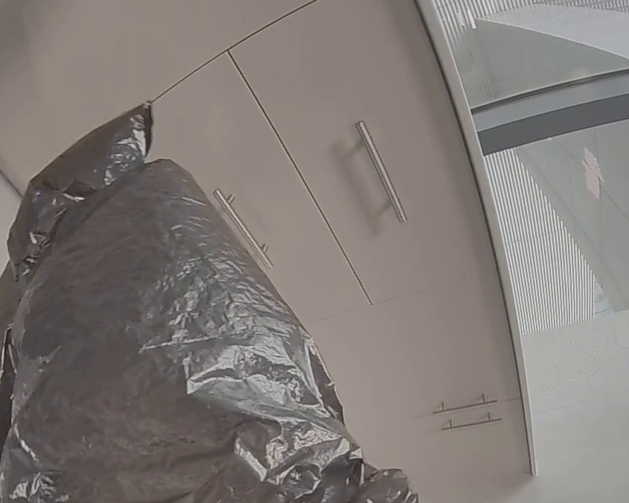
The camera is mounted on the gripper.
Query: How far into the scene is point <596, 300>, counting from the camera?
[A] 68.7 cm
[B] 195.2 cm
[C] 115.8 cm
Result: C
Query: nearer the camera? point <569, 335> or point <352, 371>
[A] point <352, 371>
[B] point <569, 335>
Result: A
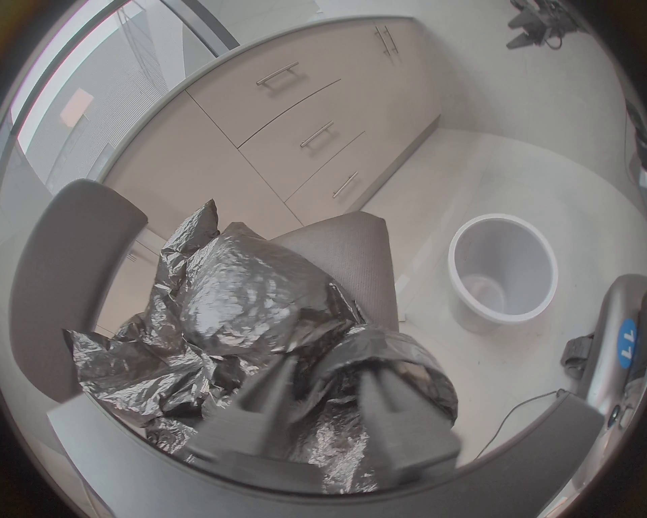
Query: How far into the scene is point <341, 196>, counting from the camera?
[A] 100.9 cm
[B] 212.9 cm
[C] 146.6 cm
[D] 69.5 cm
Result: D
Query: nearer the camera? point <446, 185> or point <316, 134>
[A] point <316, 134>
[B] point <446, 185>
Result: A
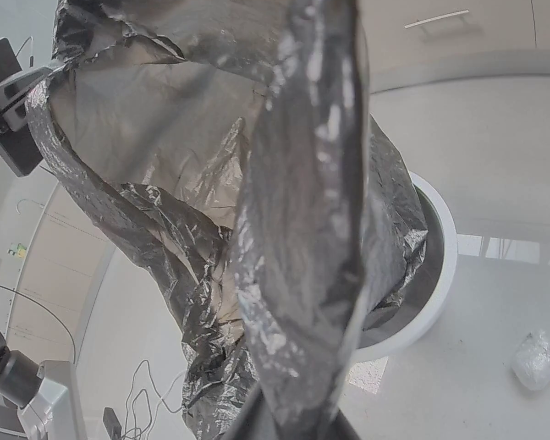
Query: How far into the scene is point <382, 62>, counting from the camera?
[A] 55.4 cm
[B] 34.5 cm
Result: A
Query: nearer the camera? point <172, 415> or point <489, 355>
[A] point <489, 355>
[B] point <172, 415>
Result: A
